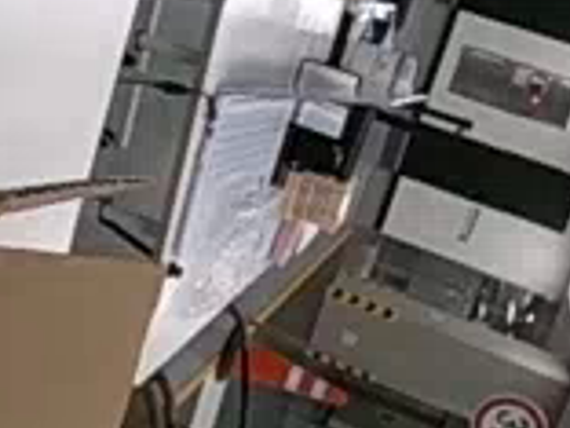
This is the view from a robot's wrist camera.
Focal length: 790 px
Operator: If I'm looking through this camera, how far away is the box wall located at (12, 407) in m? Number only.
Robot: 0.27
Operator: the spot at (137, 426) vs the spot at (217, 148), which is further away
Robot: spot at (137, 426)
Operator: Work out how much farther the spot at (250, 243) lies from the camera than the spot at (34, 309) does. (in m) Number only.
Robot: 1.12
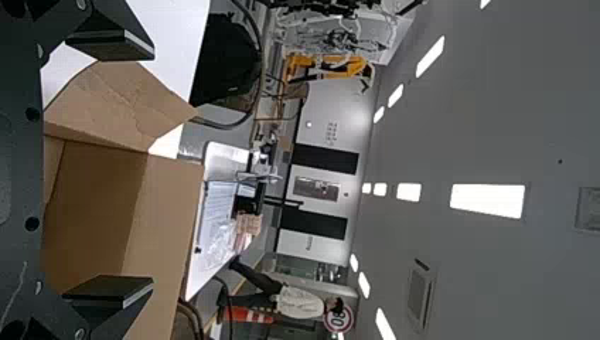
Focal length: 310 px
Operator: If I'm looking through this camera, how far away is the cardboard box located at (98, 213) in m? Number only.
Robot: 0.32
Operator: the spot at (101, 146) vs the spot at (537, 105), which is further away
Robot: spot at (537, 105)
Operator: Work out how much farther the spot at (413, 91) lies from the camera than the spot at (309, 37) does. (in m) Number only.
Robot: 1.29
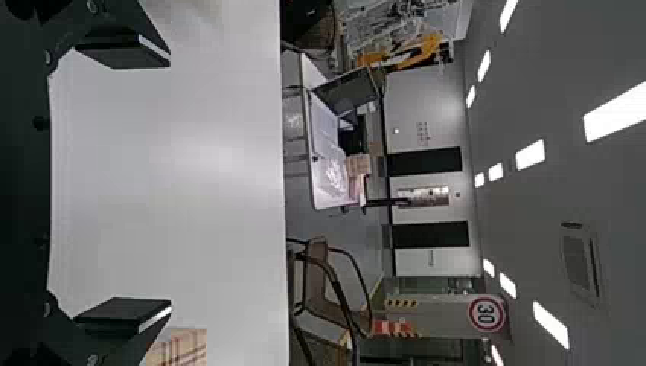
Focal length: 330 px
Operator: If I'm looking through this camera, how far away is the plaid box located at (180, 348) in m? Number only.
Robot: 0.22
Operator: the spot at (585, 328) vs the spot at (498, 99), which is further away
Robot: spot at (498, 99)
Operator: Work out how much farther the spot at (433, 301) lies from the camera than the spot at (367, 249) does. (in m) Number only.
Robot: 1.02
